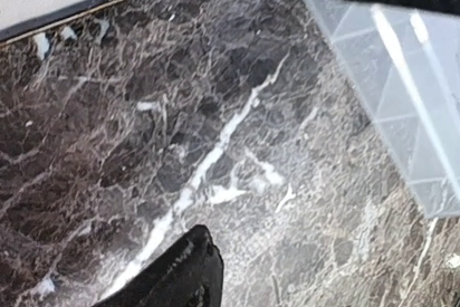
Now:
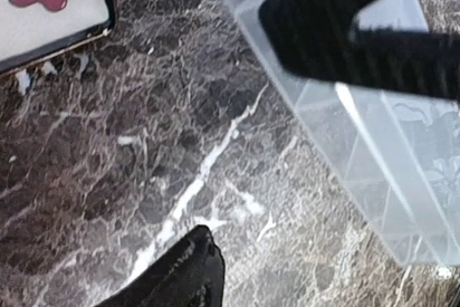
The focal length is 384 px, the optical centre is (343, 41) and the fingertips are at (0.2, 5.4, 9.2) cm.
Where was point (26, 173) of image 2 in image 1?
[42, 138]
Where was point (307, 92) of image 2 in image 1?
[345, 21]
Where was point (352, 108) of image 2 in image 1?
[387, 36]
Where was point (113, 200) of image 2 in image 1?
[130, 167]
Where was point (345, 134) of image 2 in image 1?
[380, 65]
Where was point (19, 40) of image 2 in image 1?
[39, 3]
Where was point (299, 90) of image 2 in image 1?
[337, 20]
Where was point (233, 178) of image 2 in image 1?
[253, 147]
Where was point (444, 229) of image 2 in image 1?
out of view
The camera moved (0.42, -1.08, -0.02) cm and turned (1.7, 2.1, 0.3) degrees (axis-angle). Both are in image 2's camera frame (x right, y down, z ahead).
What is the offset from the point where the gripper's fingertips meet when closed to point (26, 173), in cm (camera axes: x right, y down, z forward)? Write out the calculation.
In image 1: (42, 138)
Lens distortion: too large to triangulate
Depth ≈ 11.3 cm
Right of the camera ≈ -13.0 cm
Down from the camera ≈ 5.4 cm
From the fingertips = (right, down, depth) - fingertips = (-13.0, 5.4, 11.3) - (0.2, 5.4, 9.2) = (-13.2, 0.0, 2.1) cm
Would the fingertips close on that exact spot? no
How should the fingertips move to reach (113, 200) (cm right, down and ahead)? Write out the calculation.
In image 1: (130, 167)
Lens distortion: too large to triangulate
Depth ≈ 13.7 cm
Right of the camera ≈ -10.1 cm
Down from the camera ≈ 6.9 cm
From the fingertips = (right, down, depth) - fingertips = (-10.1, 6.9, 13.7) - (0.2, 5.4, 9.2) = (-10.3, 1.5, 4.5) cm
Would the fingertips close on that exact spot? no
